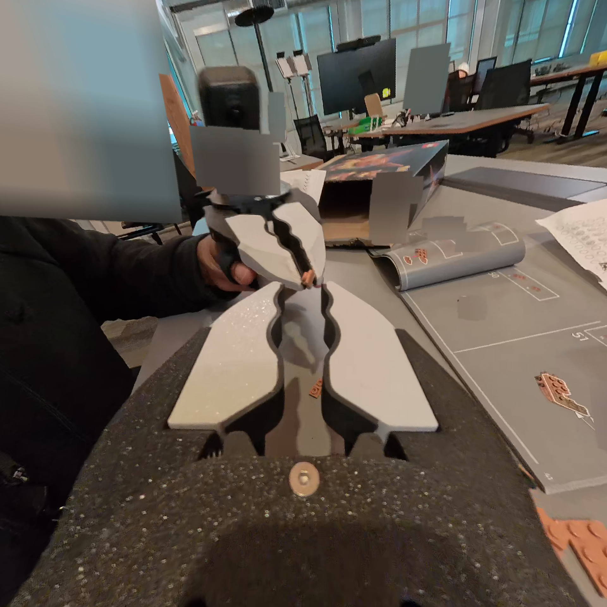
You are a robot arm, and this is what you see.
Does pixel (331, 192) lie farther from the camera than the grey table near (368, 272)? True or false?
True.
farther from camera: pixel (254, 434) than pixel (43, 326)? True or false?
False.
Along the viewing direction, how far away is pixel (528, 300)? Measure in inches. Leave out the unit.
9.1
Out of pixel (371, 95) and pixel (316, 355), which is closer in?
pixel (316, 355)
Tell me how far into the scene pixel (527, 360) sits, measured from the camera. Measure in inches. Leave out the unit.
7.3
